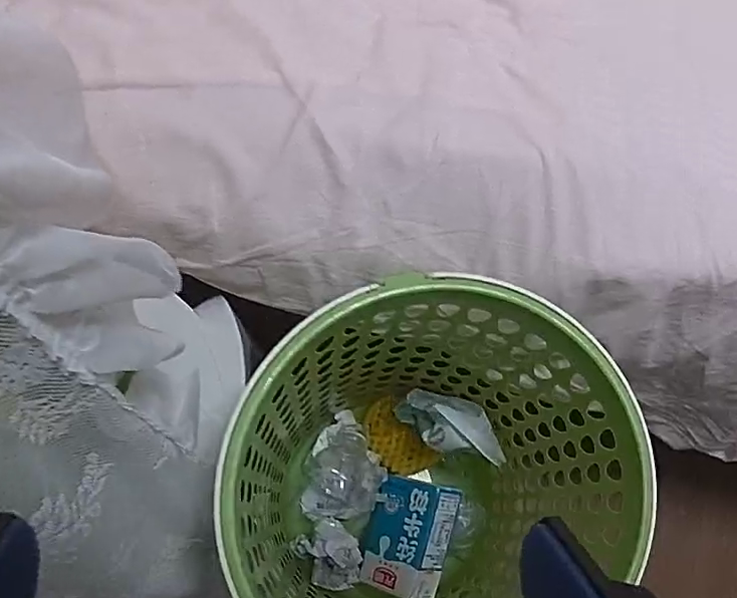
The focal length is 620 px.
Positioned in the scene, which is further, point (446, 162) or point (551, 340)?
point (446, 162)

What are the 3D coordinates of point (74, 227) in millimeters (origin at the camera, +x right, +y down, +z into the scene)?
(-113, -30, 221)

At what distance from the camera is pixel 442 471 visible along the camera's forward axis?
1.854ft

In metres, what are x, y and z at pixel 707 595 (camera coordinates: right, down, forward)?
(0.589, 0.468, 0.839)

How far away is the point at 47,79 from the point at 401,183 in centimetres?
27.5

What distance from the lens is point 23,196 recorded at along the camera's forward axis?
0.19 m

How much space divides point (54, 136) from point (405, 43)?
332 mm

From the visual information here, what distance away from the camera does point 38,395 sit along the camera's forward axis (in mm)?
242

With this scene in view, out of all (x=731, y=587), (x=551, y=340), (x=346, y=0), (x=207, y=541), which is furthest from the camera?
(x=731, y=587)

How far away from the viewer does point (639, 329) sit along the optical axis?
45.2cm

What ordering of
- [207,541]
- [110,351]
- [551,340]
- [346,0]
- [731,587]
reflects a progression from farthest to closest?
[731,587]
[346,0]
[207,541]
[551,340]
[110,351]

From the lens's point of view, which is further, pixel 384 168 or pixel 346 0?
pixel 346 0

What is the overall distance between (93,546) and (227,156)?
0.28 m

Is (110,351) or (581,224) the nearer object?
(110,351)

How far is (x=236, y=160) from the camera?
1.389 ft

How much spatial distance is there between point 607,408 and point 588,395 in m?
0.02

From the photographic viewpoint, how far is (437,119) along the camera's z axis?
0.44 m

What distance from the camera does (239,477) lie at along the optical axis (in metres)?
0.32

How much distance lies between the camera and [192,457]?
0.37m

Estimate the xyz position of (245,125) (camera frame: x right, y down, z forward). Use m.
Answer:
(-0.085, -0.125, 0.426)

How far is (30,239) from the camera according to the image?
20.0 cm

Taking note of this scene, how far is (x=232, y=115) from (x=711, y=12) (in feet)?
1.68

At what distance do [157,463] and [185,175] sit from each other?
205 mm
